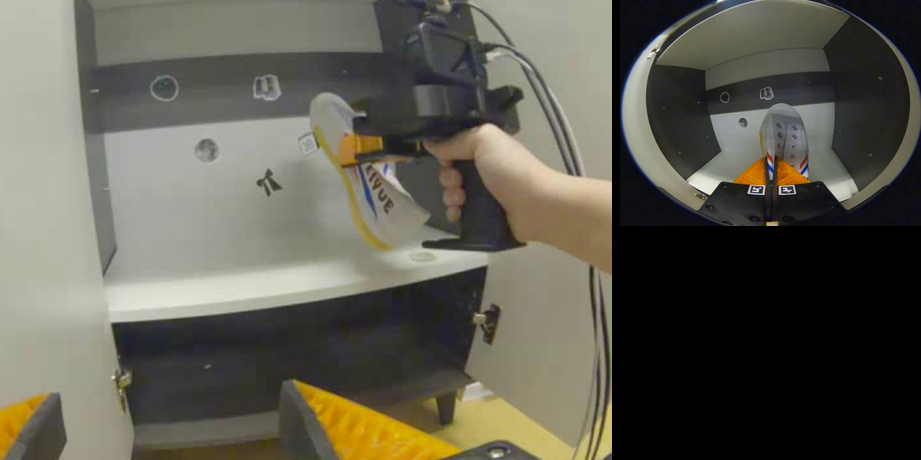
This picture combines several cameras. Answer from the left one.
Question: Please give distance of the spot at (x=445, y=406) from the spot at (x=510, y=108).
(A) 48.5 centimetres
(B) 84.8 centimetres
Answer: (A)

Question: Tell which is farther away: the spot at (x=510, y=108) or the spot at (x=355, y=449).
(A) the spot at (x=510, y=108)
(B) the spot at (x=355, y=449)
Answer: (A)

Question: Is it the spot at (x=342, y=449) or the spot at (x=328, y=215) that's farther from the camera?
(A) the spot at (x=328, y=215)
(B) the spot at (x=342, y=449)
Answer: (A)

